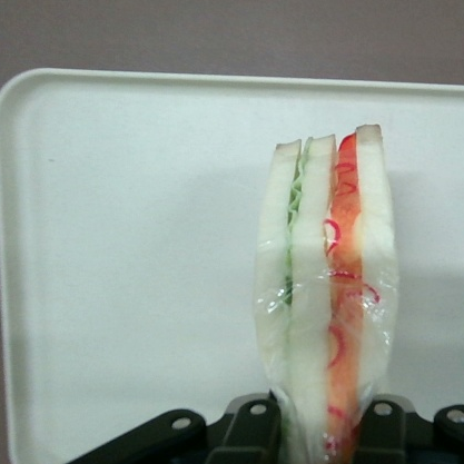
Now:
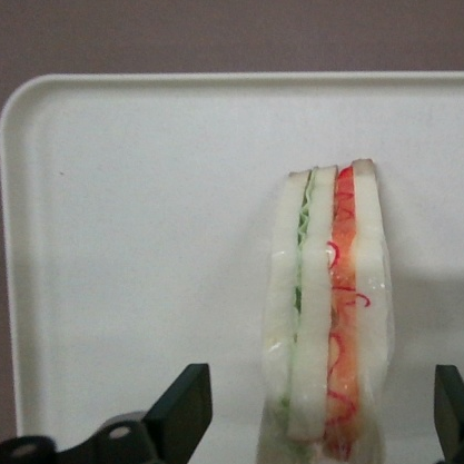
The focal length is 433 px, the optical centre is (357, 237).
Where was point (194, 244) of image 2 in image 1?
[178, 228]
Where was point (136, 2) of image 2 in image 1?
[126, 5]
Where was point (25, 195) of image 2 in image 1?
[14, 179]
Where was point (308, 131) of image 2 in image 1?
[284, 130]
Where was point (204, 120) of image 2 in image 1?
[189, 116]
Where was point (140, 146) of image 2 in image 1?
[129, 137]
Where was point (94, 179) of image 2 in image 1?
[83, 167]
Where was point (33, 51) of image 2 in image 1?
[24, 45]
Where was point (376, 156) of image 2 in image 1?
hidden
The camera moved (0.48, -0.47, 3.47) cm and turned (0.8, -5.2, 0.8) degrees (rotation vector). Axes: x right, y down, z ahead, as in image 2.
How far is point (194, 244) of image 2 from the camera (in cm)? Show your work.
Same point in image 1: (178, 228)
Lens distortion: small
Corrected for the turn = (178, 228) rotated by (-0.8, 5.2, -0.8) degrees = (222, 236)
Shift in x = 222 - 194 = 28 px
Pixels from centre = 222 - 357 = -135 px
Depth = (focal length × move right - pixels from centre × move ahead) / shift = (433 × 0.48 - (-135) × 3.47) / 28 = (207.84 - (-468.45)) / 28 = 676.29 / 28 = 24.2 cm
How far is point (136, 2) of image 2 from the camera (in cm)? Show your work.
Same point in image 1: (126, 5)
Lens distortion: small
Corrected for the turn = (126, 5) rotated by (-0.8, 5.2, -0.8) degrees = (173, 25)
Shift in x = 173 - 136 = 37 px
Pixels from centre = 173 - 357 = -184 px
Depth = (focal length × move right - pixels from centre × move ahead) / shift = (433 × 0.48 - (-184) × 3.47) / 37 = (207.84 - (-638.48)) / 37 = 846.32 / 37 = 22.9 cm
